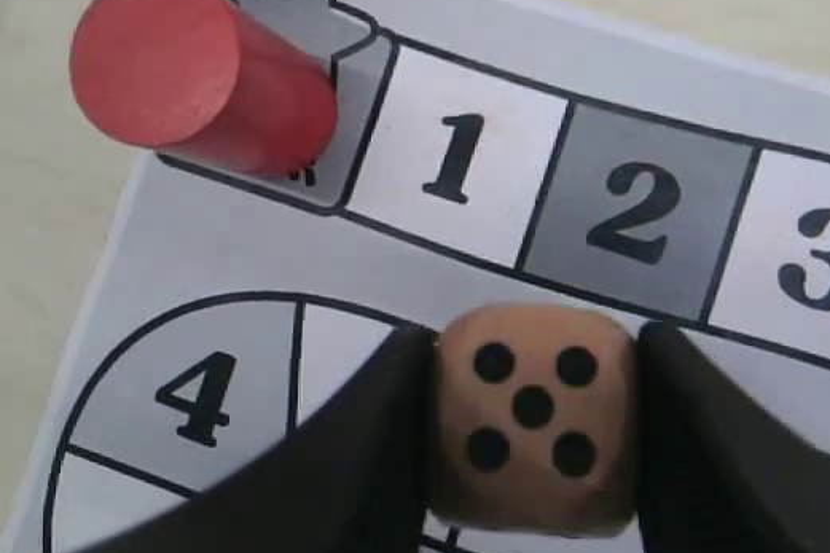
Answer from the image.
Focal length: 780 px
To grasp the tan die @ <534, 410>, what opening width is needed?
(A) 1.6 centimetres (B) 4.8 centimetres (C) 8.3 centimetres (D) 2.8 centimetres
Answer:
D
